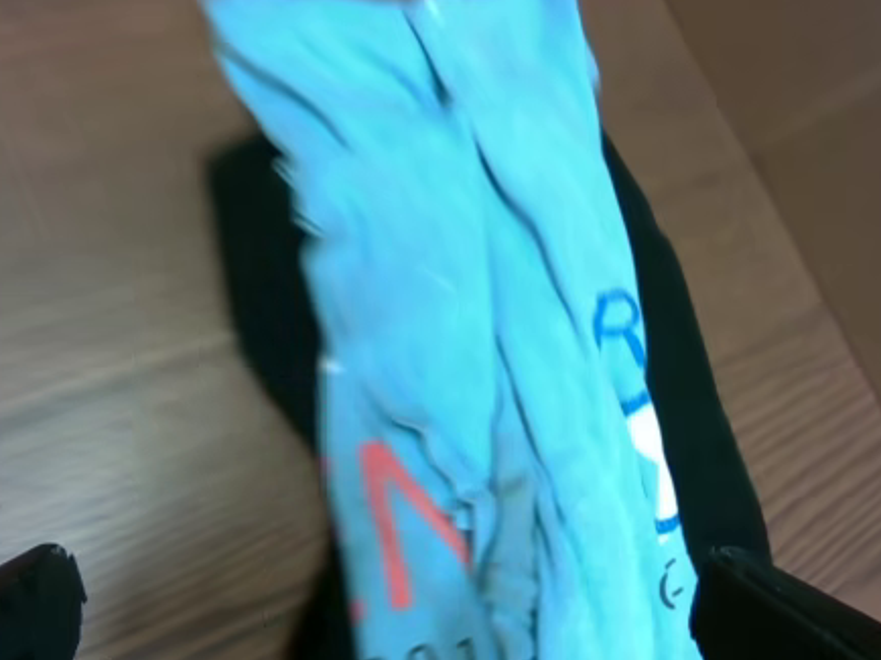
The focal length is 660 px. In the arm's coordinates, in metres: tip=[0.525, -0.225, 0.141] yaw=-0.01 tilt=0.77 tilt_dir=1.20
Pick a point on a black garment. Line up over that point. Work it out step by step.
Black garment: at (273, 313)
Where the gripper would land: (251, 553)
Gap right in the picture ~ 0.000 m
Gap up in the picture ~ 0.081 m
Picture right, in the arm's axes = (cos(yaw), sin(yaw)) = (cos(-0.01), sin(-0.01)) = (1.000, -0.010)
Picture up, in the arm's axes = (-sin(yaw), cos(yaw)) = (0.010, 1.000)
Move = gap right * picture right + gap up * picture up = 0.000 * (1.000, -0.010) + 0.081 * (0.010, 1.000) = (0.001, 0.081) m
New position = tip + move = (0.525, -0.225) + (0.001, 0.081) = (0.526, -0.144) m
Distance to move = sqrt(0.001**2 + 0.081**2) = 0.081 m
Lined up already (within 0.02 m)? 0.081 >= 0.02, so no
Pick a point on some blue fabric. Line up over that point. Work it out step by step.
Blue fabric: at (417, 96)
Where the gripper would land: (251, 553)
Gap right in the picture ~ 0.050 m
Gap up in the picture ~ 0.175 m
Picture right, in the arm's axes = (cos(yaw), sin(yaw)) = (cos(-0.01), sin(-0.01)) = (1.000, -0.010)
Picture up, in the arm's axes = (-sin(yaw), cos(yaw)) = (0.010, 1.000)
Move = gap right * picture right + gap up * picture up = 0.050 * (1.000, -0.010) + 0.175 * (0.010, 1.000) = (0.052, 0.174) m
New position = tip + move = (0.525, -0.225) + (0.052, 0.174) = (0.577, -0.051) m
Distance to move = sqrt(0.052**2 + 0.174**2) = 0.182 m
Lined up already (within 0.02 m)? 0.182 >= 0.02, so no
